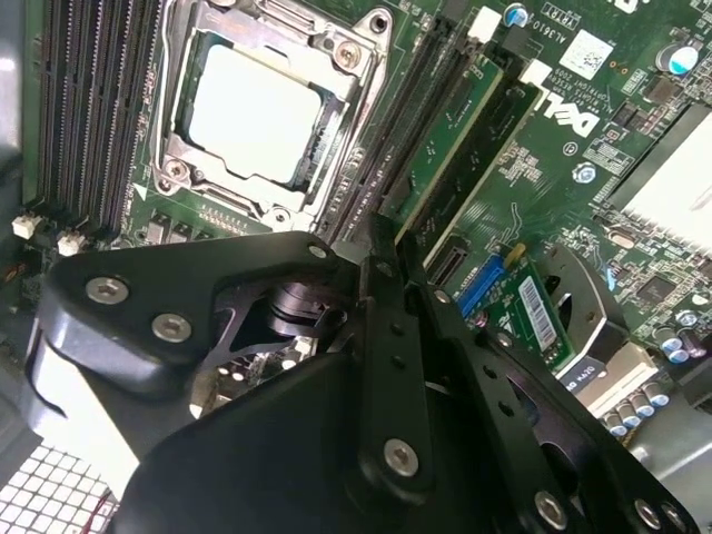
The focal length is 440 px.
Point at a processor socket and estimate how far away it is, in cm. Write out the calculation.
Location: (278, 83)
Edge pixels: (173, 98), (364, 123)
Apparent span = sqrt((364 - 173)^2 + (123 - 98)^2) = 193 px
Actual span ≈ 7.2 cm
Distance from the camera = focal length * actual span / apparent span = 440 * 7.2 / 193 = 16.4 cm
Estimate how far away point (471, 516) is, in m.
0.067
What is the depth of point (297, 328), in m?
0.112
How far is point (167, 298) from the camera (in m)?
0.079
